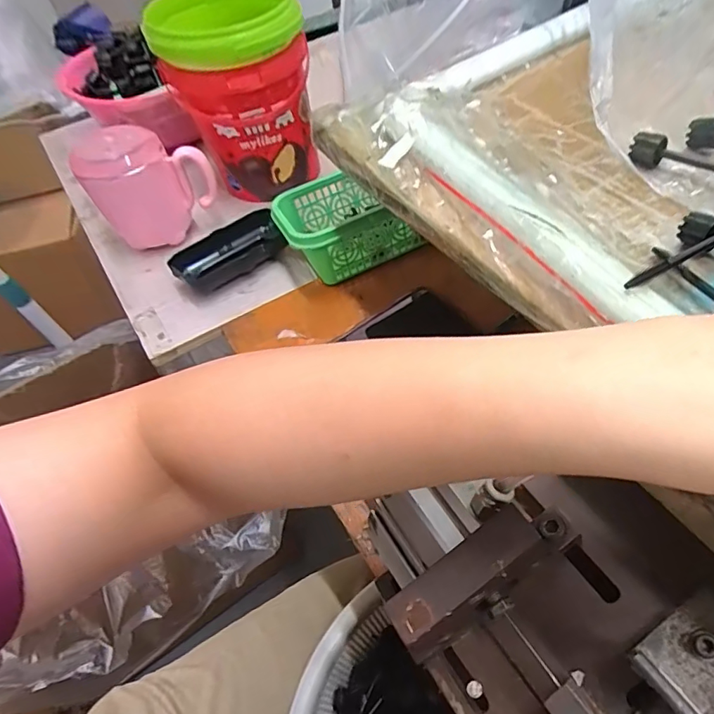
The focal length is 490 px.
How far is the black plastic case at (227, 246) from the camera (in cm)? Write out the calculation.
Opposite edges: (177, 278), (275, 224)
Actual span ≈ 10.6 cm
Span in the image = √((275 − 177)² + (278 − 224)²) = 112 px
Depth = focal length × actual span / span in the image = 490 × 10.6 / 112 = 46.4 cm
